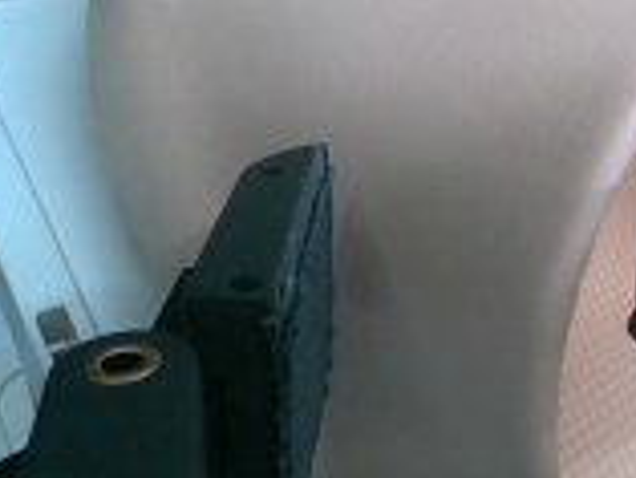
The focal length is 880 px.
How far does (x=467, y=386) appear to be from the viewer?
100 mm

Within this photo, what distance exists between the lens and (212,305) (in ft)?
0.236

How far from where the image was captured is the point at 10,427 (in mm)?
298

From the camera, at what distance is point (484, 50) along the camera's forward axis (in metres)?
0.103

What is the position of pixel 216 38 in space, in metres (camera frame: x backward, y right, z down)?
(-0.134, -0.015, -0.031)

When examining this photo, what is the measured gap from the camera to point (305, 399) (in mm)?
80

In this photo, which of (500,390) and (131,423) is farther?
(500,390)

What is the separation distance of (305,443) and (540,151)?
0.039 meters

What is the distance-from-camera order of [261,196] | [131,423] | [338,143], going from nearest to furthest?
[131,423]
[261,196]
[338,143]

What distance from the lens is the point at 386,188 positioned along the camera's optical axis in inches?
4.23

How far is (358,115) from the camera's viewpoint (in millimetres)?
111

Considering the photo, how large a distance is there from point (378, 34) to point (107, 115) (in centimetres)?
5.7

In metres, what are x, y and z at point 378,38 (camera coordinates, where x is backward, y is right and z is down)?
(-0.114, 0.008, -0.027)

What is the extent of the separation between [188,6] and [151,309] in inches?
1.94

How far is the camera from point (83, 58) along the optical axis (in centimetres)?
17.8

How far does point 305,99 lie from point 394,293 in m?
0.034

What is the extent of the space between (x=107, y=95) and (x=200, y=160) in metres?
0.029

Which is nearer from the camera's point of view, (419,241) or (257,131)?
(419,241)

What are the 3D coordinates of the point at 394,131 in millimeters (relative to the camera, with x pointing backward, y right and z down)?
(-108, 10, -13)

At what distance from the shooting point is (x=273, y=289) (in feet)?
0.235

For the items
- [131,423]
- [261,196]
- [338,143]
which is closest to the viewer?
[131,423]

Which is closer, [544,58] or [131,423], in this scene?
[131,423]
